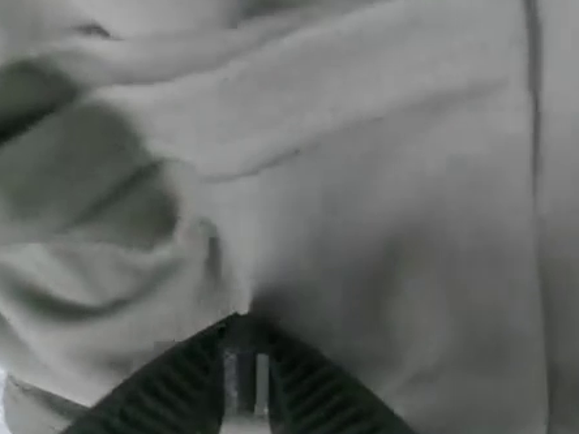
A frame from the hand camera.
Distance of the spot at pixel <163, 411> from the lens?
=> About 3.9 in.
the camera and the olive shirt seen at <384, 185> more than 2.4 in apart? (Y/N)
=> Y.
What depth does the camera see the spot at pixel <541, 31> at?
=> About 3.8 in.
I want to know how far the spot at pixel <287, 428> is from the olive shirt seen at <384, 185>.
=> About 1.8 in.
